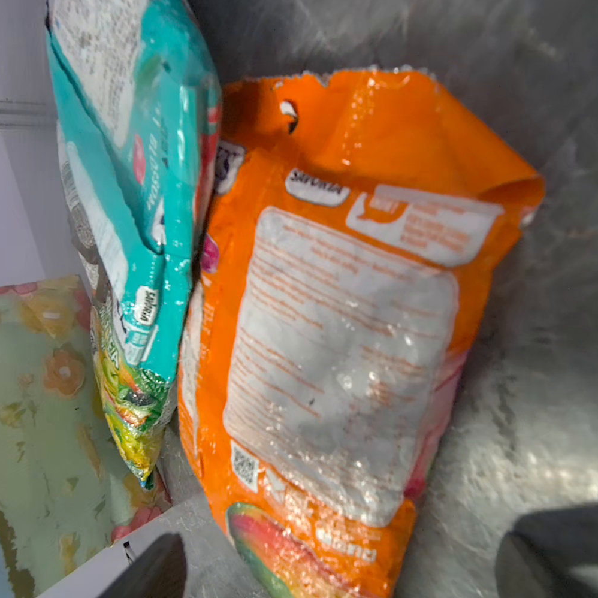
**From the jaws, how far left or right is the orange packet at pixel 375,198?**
0.009 metres right

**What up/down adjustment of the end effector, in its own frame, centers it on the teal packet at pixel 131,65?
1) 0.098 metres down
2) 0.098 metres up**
2) 0.098 metres up

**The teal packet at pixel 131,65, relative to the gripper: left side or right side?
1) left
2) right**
1) left

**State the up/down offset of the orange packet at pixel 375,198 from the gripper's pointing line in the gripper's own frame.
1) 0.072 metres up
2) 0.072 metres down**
1) 0.072 metres up

